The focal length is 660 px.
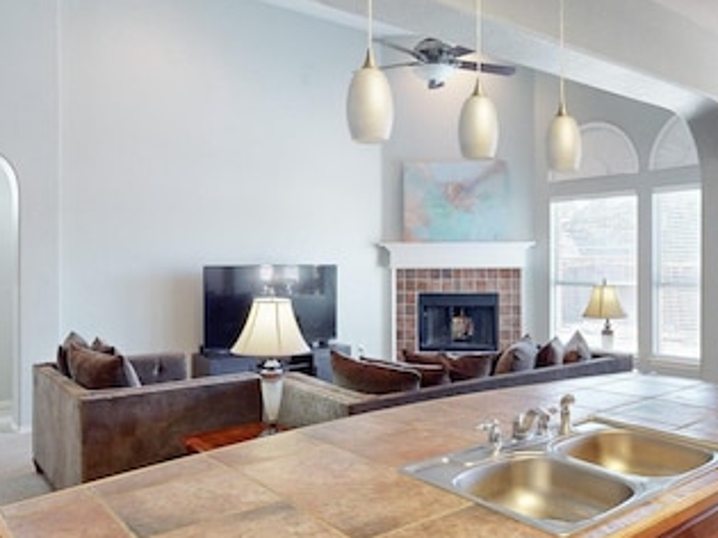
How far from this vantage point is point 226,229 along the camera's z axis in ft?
21.8

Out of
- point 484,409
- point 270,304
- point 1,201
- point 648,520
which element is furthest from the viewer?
point 1,201

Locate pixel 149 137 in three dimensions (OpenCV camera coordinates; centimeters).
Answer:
(-182, -118, 627)

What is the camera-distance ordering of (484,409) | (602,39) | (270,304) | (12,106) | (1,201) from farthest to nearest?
(1,201) → (12,106) → (270,304) → (602,39) → (484,409)

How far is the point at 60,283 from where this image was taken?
5913mm

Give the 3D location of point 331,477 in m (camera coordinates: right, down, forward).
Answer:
(-0.05, 0.48, 1.57)

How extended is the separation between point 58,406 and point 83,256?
7.52 feet

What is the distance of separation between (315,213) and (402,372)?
400 cm

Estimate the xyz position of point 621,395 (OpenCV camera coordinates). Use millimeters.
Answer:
(958, 460, 2286)

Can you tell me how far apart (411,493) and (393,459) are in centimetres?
25

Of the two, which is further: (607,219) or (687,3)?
(607,219)

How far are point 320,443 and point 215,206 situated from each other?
4.98 metres

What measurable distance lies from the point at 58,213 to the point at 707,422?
17.7ft

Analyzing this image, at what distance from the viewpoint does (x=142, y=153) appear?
6249 mm

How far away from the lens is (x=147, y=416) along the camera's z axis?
3.74 metres

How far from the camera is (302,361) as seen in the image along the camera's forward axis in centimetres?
637

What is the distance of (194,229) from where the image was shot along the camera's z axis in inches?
255

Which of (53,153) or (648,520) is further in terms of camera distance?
(53,153)

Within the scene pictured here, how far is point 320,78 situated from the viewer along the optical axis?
709cm

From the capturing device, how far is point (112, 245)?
20.2 feet

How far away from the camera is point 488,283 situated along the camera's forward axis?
281 inches

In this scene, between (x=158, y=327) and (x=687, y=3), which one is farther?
(x=158, y=327)

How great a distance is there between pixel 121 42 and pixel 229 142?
47.9 inches
